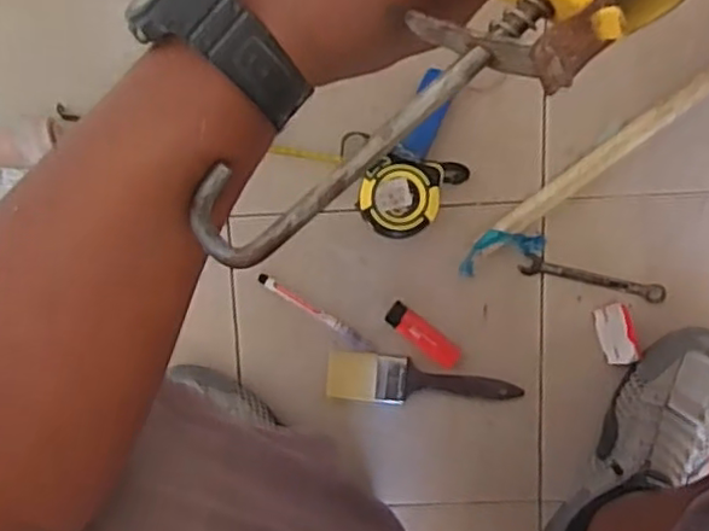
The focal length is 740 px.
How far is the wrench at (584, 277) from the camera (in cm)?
70.3
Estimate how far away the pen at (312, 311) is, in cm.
72.5
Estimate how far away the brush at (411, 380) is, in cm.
72.5
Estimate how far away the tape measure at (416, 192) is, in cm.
68.0
